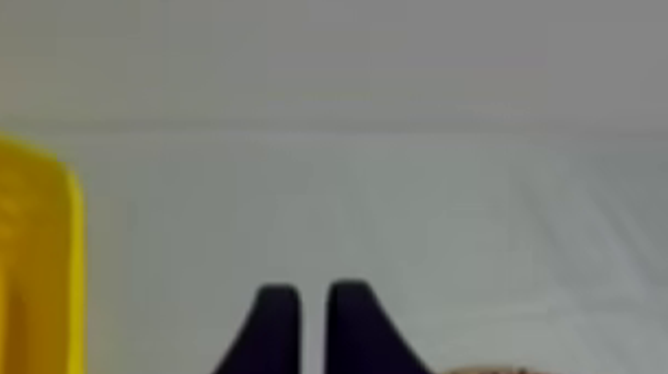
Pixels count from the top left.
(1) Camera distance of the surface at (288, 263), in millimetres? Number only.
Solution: 646
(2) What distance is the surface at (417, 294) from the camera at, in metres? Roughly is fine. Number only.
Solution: 0.65
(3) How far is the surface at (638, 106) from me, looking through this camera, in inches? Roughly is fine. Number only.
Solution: 33
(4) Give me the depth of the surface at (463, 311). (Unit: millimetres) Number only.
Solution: 649
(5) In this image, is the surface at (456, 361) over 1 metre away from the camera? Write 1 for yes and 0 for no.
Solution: 0
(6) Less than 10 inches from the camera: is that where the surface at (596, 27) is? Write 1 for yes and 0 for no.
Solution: 0
